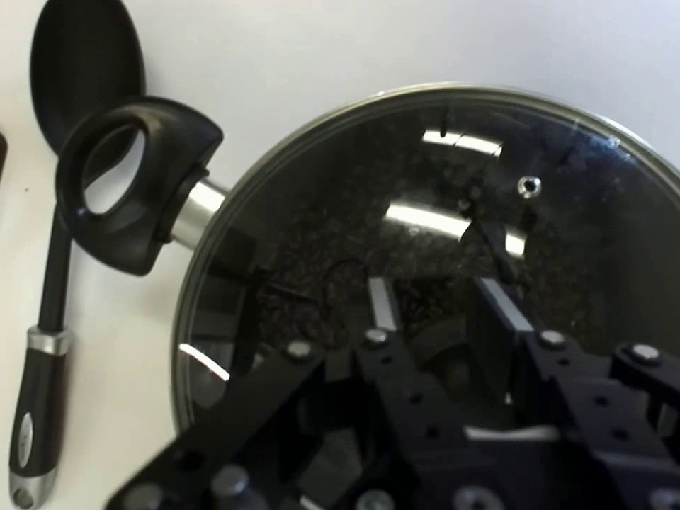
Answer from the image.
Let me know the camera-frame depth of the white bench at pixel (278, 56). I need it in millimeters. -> Approx. 329 mm.
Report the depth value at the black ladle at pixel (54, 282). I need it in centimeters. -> Approx. 32.4 cm.
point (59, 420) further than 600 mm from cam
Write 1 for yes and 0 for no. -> 0
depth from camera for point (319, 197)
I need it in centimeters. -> Approx. 23.5 cm.
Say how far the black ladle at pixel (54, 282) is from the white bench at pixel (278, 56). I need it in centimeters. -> Approx. 20.0 cm.
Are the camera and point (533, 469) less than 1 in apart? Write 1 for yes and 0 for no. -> 0
